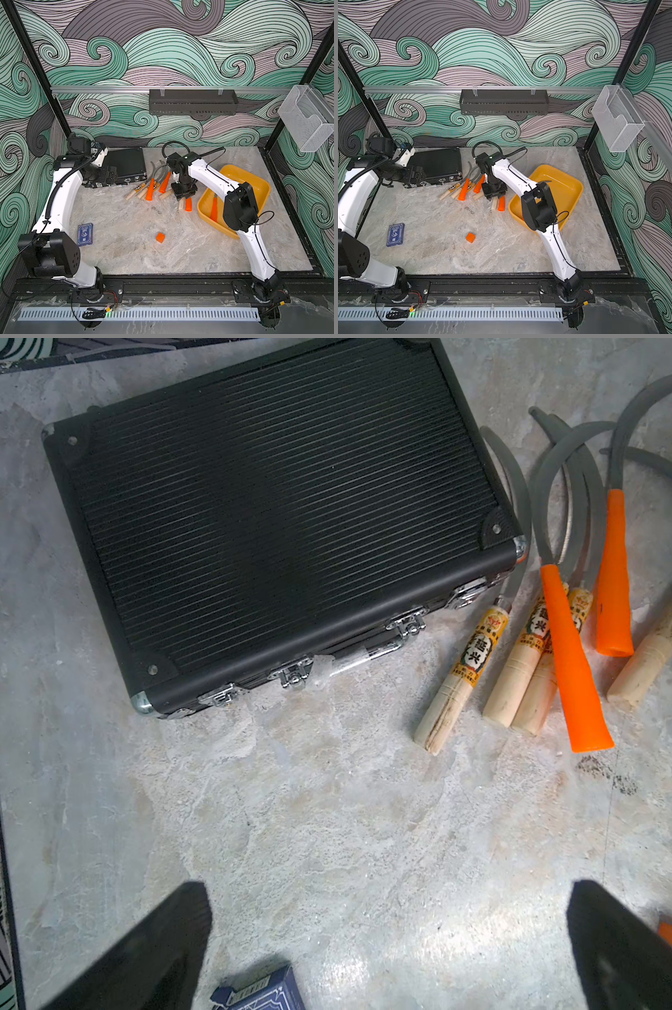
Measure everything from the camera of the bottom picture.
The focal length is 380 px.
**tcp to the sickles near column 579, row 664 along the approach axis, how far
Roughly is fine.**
20cm

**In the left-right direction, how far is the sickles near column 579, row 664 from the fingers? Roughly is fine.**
15cm right

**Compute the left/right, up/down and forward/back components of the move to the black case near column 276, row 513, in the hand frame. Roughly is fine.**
8cm left; 7cm up; 22cm forward

